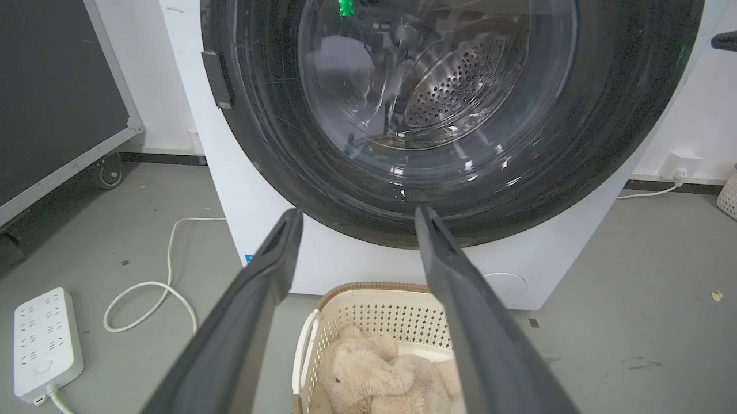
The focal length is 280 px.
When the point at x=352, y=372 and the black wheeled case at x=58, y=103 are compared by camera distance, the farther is the black wheeled case at x=58, y=103.
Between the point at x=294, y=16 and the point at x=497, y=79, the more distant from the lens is the point at x=497, y=79.
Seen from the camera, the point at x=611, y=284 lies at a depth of sixty-six centimetres.
